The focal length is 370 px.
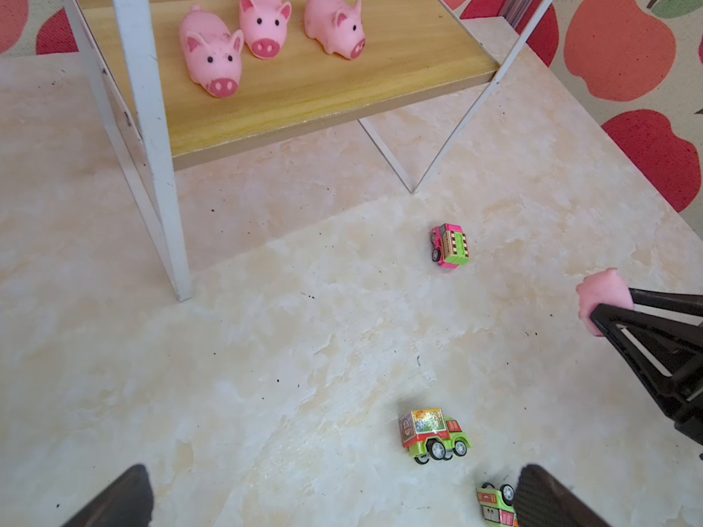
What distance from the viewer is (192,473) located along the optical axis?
269mm

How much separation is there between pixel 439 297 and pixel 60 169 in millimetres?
393

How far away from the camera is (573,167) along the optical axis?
1.884 feet

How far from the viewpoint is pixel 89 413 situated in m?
0.27

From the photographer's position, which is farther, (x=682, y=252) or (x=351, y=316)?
(x=682, y=252)

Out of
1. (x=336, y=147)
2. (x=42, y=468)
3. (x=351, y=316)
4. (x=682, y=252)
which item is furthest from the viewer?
(x=682, y=252)

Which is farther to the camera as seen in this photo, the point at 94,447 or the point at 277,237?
the point at 277,237

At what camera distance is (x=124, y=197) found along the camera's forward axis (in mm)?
352

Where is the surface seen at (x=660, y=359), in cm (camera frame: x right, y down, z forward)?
(22.3, 6.5, 27.9)

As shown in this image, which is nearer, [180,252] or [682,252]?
[180,252]

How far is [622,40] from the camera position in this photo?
0.64 m

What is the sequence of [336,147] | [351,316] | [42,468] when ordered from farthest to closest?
[336,147], [351,316], [42,468]

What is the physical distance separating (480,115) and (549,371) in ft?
1.18

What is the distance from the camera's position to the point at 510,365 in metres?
0.39

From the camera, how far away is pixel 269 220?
386mm

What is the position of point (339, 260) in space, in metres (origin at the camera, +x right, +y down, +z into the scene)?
(-0.013, -0.003, 0.388)

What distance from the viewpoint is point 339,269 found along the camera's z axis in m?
0.38

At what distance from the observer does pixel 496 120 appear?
0.58 m

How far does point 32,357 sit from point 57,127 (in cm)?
22.3

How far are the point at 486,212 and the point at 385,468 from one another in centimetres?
31.2

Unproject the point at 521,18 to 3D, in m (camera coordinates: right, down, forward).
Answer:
(0.339, -0.460, 0.769)

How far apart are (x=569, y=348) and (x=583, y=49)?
0.56 metres

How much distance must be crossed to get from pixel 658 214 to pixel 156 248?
68.2 centimetres
